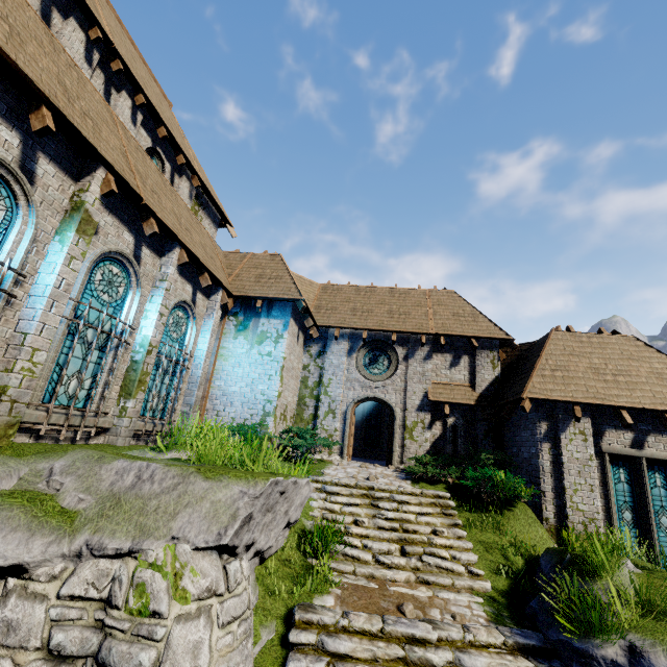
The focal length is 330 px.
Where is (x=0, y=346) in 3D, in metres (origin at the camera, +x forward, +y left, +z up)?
(5.98, 5.97, -0.23)

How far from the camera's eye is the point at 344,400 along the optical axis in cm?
1505

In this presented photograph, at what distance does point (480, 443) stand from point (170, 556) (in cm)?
1306

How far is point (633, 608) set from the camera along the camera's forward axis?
589 centimetres

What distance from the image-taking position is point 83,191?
7066mm

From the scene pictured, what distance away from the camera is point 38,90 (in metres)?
5.79

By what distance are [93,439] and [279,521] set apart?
5.92 m

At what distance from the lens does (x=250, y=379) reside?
1286cm

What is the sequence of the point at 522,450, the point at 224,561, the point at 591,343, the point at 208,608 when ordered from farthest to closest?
the point at 591,343
the point at 522,450
the point at 224,561
the point at 208,608

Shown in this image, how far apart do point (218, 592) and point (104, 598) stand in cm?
108

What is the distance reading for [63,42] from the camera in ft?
31.0

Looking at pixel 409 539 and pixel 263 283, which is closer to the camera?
pixel 409 539

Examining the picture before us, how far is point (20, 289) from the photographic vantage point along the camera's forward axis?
20.4 ft

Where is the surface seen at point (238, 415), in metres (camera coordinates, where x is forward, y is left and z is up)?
(12.48, 3.57, -3.06)

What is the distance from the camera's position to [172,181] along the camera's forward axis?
1480 cm

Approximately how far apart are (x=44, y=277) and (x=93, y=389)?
2.65 metres

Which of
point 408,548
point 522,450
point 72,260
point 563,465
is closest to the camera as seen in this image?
point 72,260

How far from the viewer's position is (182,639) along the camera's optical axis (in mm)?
3113

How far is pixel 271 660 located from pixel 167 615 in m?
3.70

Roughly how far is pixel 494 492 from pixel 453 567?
343cm

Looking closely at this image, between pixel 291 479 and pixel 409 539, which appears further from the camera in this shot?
pixel 409 539

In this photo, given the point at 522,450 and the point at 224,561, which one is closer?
the point at 224,561

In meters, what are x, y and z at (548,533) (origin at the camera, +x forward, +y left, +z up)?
(10.16, -6.56, -6.08)
